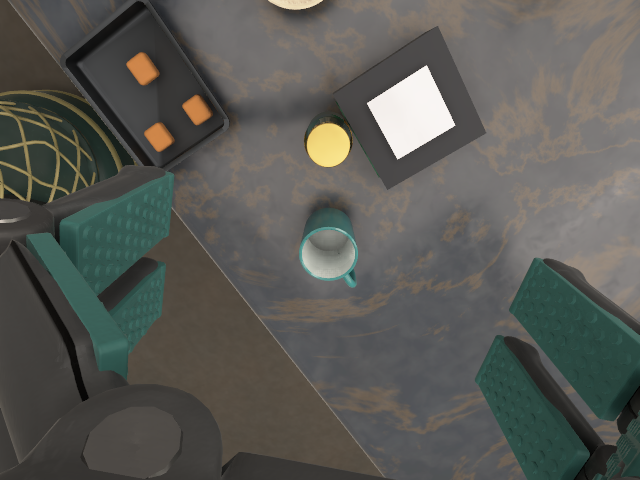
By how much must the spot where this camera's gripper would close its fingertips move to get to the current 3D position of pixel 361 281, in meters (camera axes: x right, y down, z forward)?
(0.063, 0.054, 0.522)

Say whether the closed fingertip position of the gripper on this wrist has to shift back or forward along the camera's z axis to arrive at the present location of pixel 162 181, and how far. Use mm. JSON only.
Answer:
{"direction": "back", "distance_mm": 20}

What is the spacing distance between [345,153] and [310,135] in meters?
0.045

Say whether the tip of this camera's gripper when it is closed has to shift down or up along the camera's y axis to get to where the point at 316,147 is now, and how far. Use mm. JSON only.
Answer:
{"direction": "up", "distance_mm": 122}

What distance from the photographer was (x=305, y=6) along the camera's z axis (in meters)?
0.458

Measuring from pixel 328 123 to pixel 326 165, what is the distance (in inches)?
1.87

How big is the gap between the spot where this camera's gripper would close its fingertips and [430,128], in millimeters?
409

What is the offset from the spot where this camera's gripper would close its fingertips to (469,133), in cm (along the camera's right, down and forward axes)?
(18.1, -14.9, 36.2)

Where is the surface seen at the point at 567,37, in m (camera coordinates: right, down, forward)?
(0.322, -0.264, 0.509)

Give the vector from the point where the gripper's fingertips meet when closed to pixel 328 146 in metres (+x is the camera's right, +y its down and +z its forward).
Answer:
(0.003, -0.123, 0.322)

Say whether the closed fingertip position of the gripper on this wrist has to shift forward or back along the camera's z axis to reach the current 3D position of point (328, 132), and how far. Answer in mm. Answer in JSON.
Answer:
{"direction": "forward", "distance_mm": 317}

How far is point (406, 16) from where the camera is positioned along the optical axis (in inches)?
19.85

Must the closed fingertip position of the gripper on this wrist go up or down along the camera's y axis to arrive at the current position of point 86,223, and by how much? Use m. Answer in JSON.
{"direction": "up", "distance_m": 0.018}

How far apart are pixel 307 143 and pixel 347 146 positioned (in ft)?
0.152

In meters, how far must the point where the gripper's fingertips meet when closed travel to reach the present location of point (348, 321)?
0.569

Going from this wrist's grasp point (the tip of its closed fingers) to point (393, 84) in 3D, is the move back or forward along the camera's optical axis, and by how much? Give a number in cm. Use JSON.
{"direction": "forward", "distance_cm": 34.2}

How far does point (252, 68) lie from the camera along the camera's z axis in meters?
0.532

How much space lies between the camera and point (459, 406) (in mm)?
747

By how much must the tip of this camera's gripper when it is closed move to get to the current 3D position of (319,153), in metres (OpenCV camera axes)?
(-0.007, -0.116, 0.326)

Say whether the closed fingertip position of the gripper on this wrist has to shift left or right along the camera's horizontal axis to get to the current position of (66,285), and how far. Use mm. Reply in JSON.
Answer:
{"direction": "left", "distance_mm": 43}
